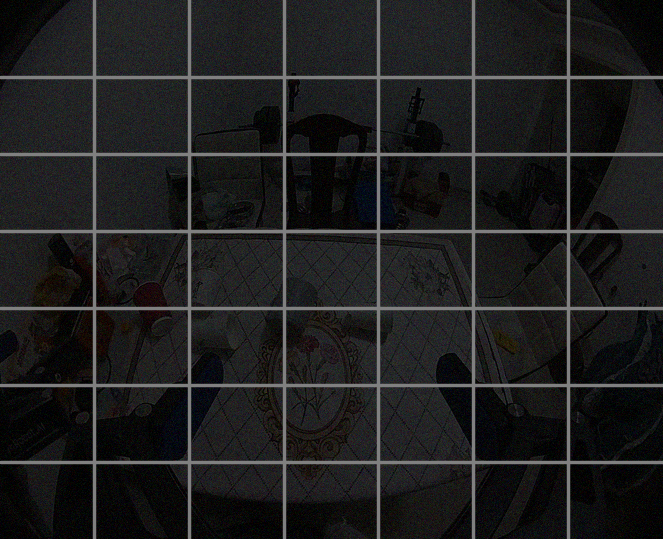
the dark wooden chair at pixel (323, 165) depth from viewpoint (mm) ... 1184
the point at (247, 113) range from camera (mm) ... 1793
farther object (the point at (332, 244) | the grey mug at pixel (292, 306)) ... point at (332, 244)
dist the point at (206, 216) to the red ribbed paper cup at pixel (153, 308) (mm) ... 824
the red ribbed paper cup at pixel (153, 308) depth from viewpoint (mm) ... 468
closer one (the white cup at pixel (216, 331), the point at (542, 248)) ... white cup at pixel (216, 331)
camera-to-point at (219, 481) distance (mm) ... 322
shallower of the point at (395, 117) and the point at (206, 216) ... point at (206, 216)
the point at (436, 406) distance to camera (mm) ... 448
